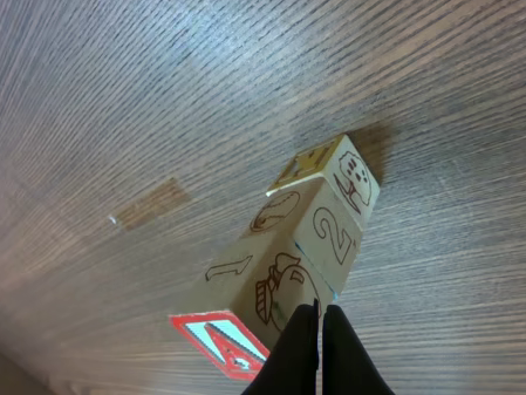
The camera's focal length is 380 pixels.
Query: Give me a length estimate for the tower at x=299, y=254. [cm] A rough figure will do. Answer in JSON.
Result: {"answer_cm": 9}
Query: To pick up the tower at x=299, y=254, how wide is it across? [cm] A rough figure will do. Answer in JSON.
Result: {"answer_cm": 4}
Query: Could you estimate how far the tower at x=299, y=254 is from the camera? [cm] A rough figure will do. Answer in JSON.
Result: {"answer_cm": 11}
